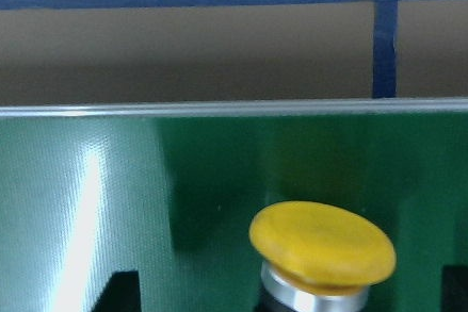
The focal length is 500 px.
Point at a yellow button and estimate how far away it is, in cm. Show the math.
Position in the image: (325, 248)
Edges: (250, 231), (394, 267)
Span in the image = √((394 - 250)² + (267 - 231)²) = 148 px
Real span ≈ 4.2 cm
Distance from the camera = focal length × real span / span in the image = 500 × 4.2 / 148 = 14.2 cm
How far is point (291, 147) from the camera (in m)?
0.154
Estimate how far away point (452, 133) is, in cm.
15.0
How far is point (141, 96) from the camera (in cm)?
22.6
